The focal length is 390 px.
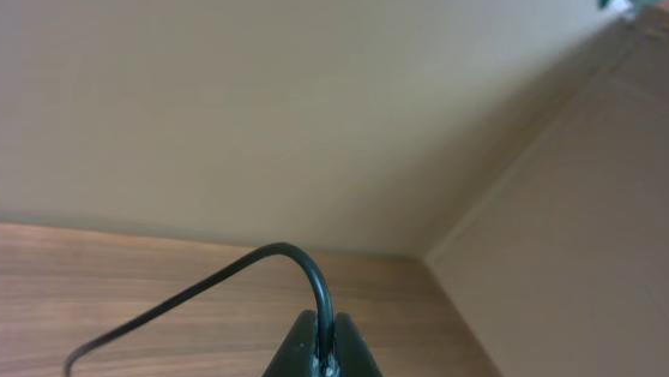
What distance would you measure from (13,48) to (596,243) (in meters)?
1.03

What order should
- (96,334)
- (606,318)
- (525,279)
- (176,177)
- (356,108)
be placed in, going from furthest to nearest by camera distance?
(525,279) → (606,318) → (356,108) → (176,177) → (96,334)

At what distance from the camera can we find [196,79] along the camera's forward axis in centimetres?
55.1

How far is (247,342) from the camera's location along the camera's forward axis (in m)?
0.62

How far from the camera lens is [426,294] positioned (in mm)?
999

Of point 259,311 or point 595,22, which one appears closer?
point 259,311

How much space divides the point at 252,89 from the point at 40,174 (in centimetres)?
32.9

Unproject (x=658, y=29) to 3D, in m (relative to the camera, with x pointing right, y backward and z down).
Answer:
(0.658, -0.795, -0.322)

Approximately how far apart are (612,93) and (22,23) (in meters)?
1.03

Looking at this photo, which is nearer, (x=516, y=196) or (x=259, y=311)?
(x=259, y=311)

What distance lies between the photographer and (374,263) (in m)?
0.99

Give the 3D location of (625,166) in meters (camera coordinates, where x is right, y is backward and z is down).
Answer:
(0.595, -0.796, -0.045)

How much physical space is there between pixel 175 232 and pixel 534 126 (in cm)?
83.1

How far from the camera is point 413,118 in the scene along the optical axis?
0.77m

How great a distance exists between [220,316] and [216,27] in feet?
1.45

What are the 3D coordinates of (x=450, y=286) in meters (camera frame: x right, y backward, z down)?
(0.313, -1.054, 0.265)

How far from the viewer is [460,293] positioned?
3.362ft

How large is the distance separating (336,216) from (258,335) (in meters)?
0.32

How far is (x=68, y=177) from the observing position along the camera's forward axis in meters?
0.57

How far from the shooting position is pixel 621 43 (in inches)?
33.09

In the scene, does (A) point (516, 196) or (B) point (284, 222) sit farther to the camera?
(A) point (516, 196)

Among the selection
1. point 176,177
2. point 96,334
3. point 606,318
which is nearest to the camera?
point 96,334

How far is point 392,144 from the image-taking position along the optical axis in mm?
790
